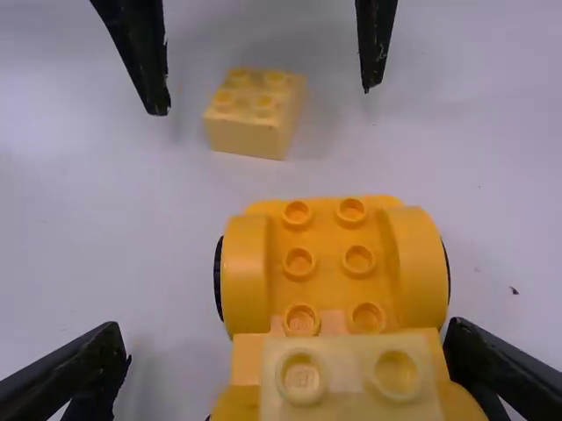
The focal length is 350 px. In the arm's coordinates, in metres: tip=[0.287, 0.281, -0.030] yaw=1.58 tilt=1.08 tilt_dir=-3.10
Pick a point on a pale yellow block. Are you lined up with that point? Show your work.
Pale yellow block: at (351, 378)
Where the gripper would land if it went straight down: (284, 340)
Error right in the image ≈ 0.015 m
Error up in the image ≈ -0.015 m
Image right, in the arm's axes = (cos(yaw), sin(yaw)) = (cos(1.58), sin(1.58)) = (-0.009, 1.000)
Image up, in the arm's axes = (-sin(yaw), cos(yaw)) = (-1.000, -0.009)
Move = error right × image right + error up × image up = 0.015 × (-0.009, 1.000) + (-0.015) × (-1.000, -0.009) = (0.015, 0.015) m
Target = tip + move = (0.287, 0.281) + (0.015, 0.015) = (0.302, 0.296) m
Length of the move = √(0.015² + 0.015²) = 0.021 m
Lined up (within 0.02 m)? 0.021 ≥ 0.02, so no
